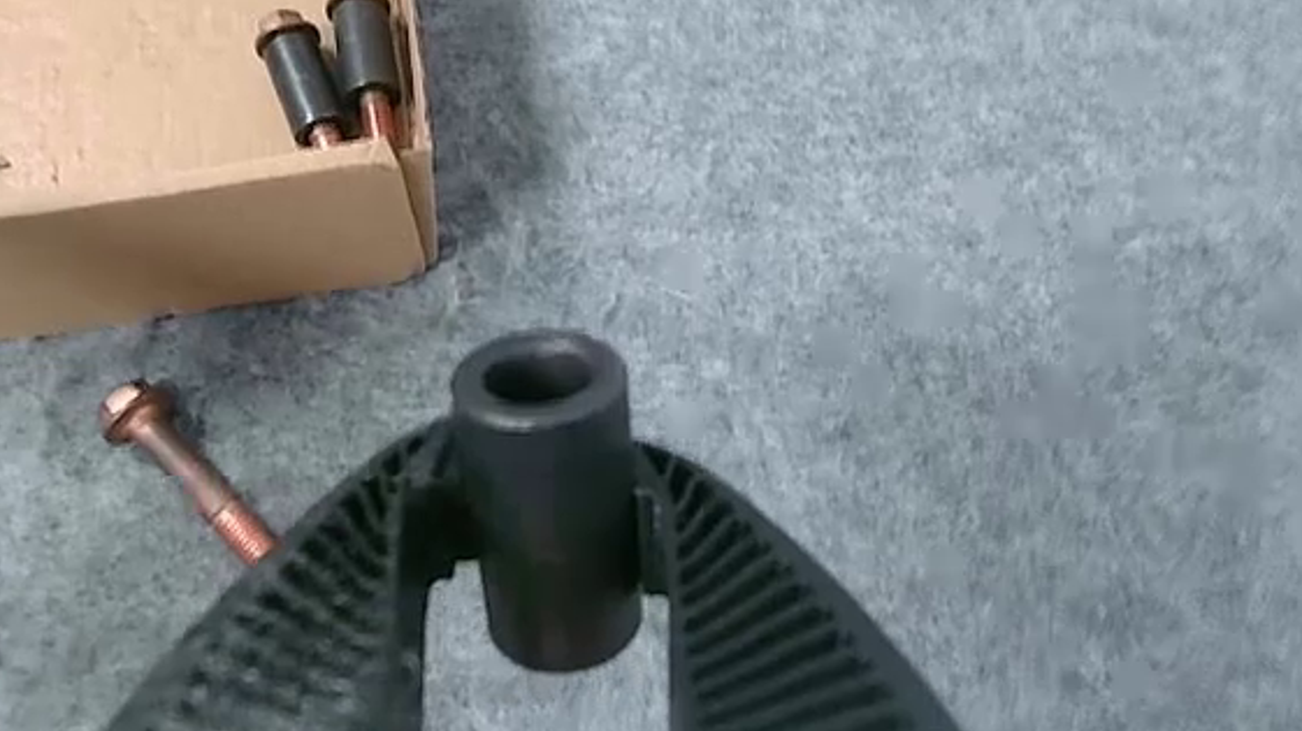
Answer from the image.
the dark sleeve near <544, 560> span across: 1.9 cm.
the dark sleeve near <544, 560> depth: 12.3 cm.
